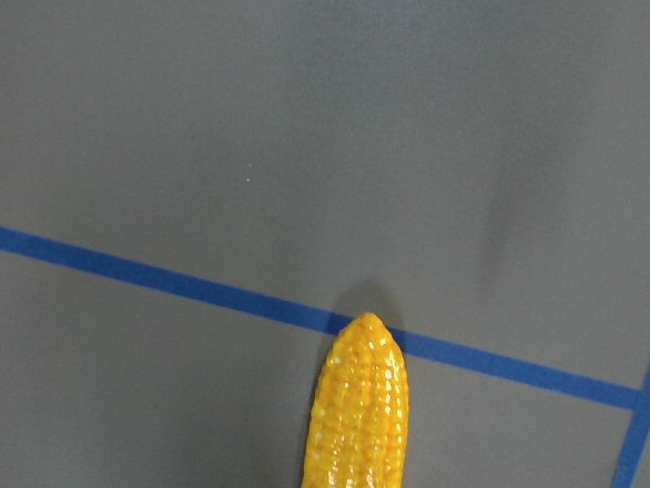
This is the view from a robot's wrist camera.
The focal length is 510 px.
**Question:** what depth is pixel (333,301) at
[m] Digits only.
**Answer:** 0.226

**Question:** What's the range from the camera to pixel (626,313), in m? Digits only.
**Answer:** 0.226

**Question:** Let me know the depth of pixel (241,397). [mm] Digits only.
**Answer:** 231

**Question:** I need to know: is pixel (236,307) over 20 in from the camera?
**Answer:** no

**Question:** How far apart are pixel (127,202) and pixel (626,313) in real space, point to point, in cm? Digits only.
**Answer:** 22.5

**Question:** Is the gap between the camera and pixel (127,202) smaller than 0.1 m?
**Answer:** no

